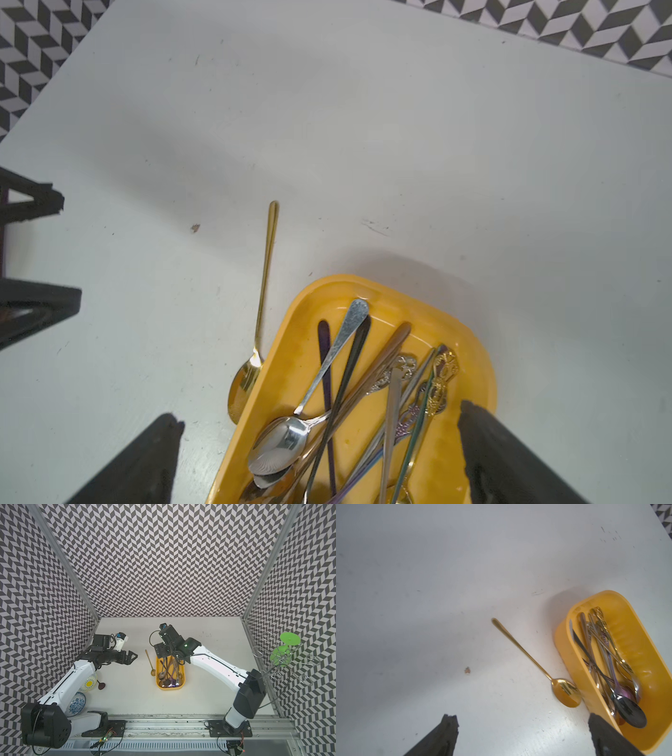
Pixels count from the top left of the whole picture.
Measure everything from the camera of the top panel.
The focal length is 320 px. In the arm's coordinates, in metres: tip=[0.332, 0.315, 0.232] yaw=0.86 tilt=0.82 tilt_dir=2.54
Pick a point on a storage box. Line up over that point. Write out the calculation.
Storage box: at (476, 351)
Going straight down, the gripper lands at: (326, 383)
Offset right in the picture ≈ 0.112 m
Offset up in the picture ≈ 0.026 m
Picture right, in the arm's axes = (cos(yaw), sin(yaw)) = (cos(0.86), sin(0.86)) = (0.652, 0.758)
Picture up, in the arm's axes = (-sin(yaw), cos(yaw)) = (-0.758, 0.652)
Move = offset right × picture right + offset up × picture up = 0.112 × (0.652, 0.758) + 0.026 × (-0.758, 0.652) = (0.053, 0.102) m
Target = tip + move = (0.332, 0.315) + (0.053, 0.102) = (0.385, 0.417) m
Distance to move = √(0.053² + 0.102²) = 0.115 m
Lined up before moving (within 0.02 m)? 0.115 ≥ 0.02, so no
